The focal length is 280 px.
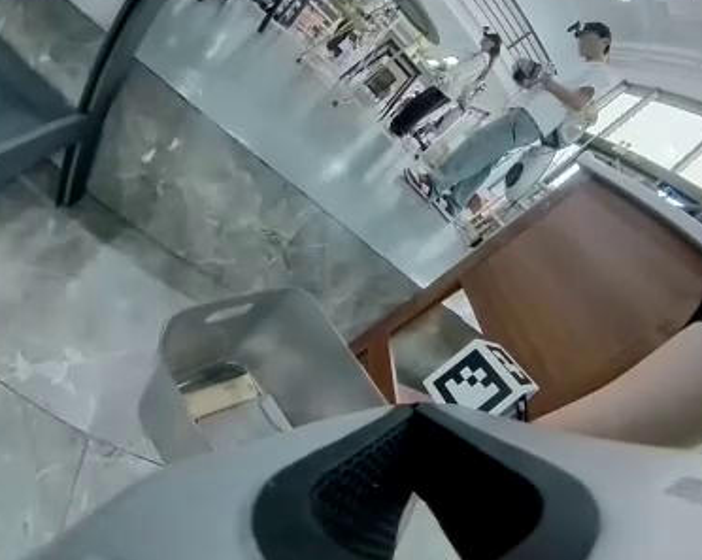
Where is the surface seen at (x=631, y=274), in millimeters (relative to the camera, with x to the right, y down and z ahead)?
(397, -4, 289)

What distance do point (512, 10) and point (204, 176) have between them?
6913mm

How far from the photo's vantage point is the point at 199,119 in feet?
1.394

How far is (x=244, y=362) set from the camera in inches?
22.15

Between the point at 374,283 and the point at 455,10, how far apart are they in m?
6.236

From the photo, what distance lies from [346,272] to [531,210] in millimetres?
421

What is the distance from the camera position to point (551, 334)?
0.358 metres

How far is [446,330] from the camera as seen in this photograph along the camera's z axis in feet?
2.532

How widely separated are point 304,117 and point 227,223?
0.507 meters

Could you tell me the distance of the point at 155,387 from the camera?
262 millimetres

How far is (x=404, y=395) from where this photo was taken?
2.066 feet

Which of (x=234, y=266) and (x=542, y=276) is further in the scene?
(x=234, y=266)

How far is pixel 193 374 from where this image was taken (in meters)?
0.486

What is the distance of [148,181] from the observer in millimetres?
491

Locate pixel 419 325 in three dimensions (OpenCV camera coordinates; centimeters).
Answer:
(18.3, 12.4, 75.0)

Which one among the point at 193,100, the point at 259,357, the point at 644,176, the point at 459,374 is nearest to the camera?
the point at 459,374

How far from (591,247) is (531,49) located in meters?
6.904

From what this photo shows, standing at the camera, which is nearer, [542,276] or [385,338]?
[542,276]

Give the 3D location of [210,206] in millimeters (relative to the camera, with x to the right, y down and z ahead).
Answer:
(-273, -137, 528)

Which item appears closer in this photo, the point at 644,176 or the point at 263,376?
the point at 263,376

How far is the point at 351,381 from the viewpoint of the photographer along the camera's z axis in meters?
0.466

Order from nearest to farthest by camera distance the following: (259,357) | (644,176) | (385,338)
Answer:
(259,357) → (385,338) → (644,176)

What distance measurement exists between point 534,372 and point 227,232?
60.4 centimetres
